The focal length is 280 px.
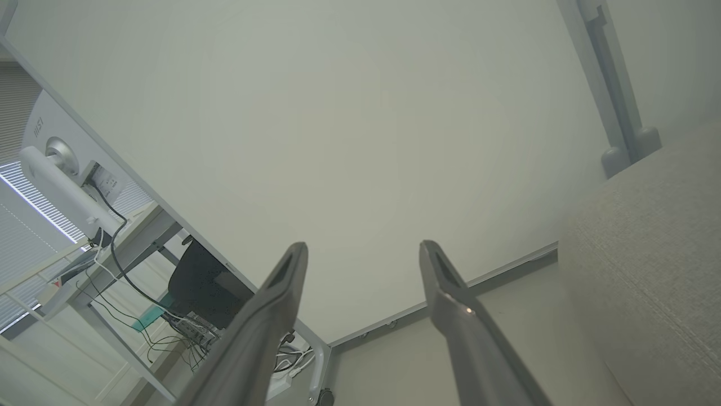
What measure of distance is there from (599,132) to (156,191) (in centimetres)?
107.7

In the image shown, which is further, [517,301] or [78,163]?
[78,163]

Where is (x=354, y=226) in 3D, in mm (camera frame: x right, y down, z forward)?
(-18, 0, 731)

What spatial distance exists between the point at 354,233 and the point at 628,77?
0.670 meters

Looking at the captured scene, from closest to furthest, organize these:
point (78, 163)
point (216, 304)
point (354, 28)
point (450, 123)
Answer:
1. point (354, 28)
2. point (450, 123)
3. point (78, 163)
4. point (216, 304)

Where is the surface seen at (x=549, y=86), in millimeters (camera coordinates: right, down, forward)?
(379, -281, 543)

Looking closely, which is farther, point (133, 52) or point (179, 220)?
point (179, 220)

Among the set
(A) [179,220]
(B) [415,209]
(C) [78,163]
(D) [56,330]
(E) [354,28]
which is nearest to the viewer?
(E) [354,28]

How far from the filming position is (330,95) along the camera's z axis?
0.588 meters

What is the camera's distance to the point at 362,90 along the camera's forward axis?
0.578 metres

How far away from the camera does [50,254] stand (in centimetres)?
186.5

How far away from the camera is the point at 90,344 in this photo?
74.55 inches

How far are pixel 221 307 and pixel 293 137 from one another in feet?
3.662

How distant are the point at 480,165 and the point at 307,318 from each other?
2.267 ft

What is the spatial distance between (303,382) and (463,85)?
3.533 ft

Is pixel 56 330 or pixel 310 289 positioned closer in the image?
pixel 310 289

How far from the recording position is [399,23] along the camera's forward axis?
20.32 inches

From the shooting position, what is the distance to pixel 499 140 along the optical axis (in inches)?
23.61

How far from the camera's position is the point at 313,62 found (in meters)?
0.560

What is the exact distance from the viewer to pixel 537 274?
764 millimetres

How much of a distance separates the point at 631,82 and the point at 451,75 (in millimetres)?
356

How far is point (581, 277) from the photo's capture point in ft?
1.144

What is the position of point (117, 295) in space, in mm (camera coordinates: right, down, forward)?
(-1400, 398, 1555)
